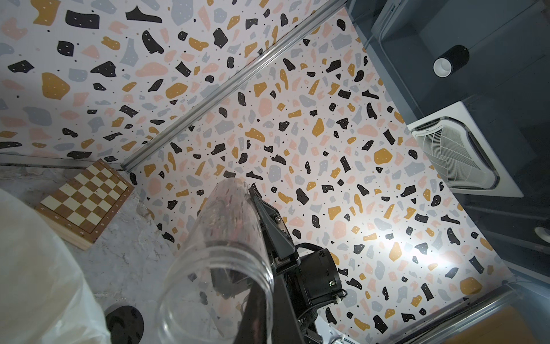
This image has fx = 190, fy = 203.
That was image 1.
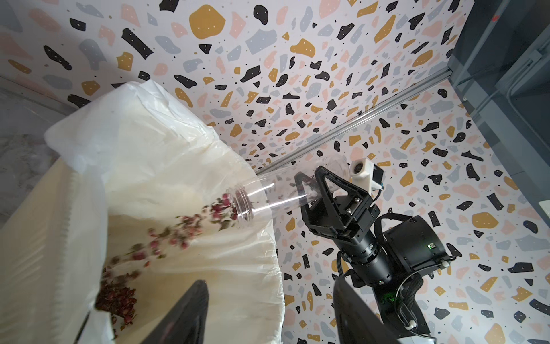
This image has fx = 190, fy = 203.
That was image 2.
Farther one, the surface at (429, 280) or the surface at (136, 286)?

That's the surface at (429, 280).

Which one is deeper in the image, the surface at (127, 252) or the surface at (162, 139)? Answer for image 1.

The surface at (162, 139) is further.

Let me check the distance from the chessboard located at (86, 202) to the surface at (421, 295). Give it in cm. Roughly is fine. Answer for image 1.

Approximately 105 centimeters.

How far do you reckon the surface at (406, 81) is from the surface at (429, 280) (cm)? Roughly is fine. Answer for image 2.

I get 68 centimeters.

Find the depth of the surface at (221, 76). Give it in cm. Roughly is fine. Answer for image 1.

About 63 centimeters.

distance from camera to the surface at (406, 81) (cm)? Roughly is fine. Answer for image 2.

About 73 centimeters.

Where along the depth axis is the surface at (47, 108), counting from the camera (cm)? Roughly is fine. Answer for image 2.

Looks like 38 centimeters.

